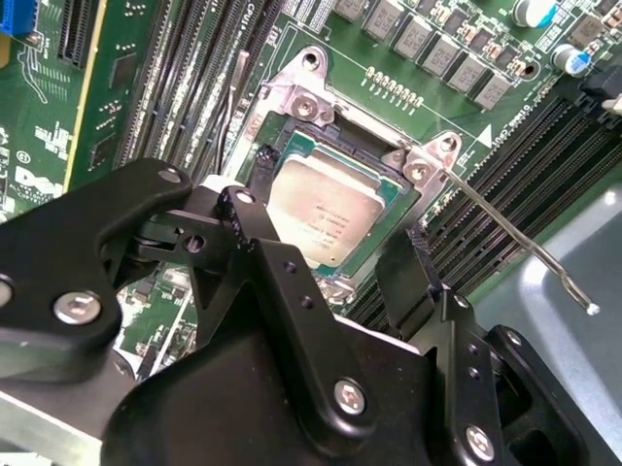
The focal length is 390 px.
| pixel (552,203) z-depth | 14.5 centimeters |
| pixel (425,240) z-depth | 15.0 centimeters |
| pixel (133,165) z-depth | 9.9 centimeters |
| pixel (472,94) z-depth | 12.3 centimeters |
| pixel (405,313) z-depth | 12.6 centimeters |
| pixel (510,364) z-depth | 10.3 centimeters |
